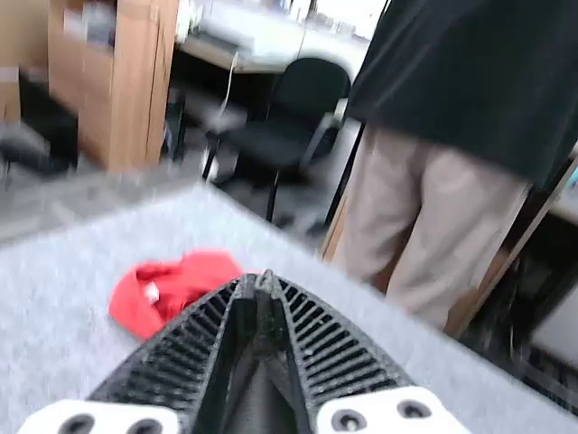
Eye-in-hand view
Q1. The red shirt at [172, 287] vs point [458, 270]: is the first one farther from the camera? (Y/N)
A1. N.

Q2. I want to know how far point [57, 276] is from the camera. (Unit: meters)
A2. 0.543 m.

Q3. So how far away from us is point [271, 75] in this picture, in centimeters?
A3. 211.6 cm.

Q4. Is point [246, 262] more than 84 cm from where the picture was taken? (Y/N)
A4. N.

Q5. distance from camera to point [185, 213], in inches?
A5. 28.2 in.

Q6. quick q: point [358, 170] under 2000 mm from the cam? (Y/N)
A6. Y.

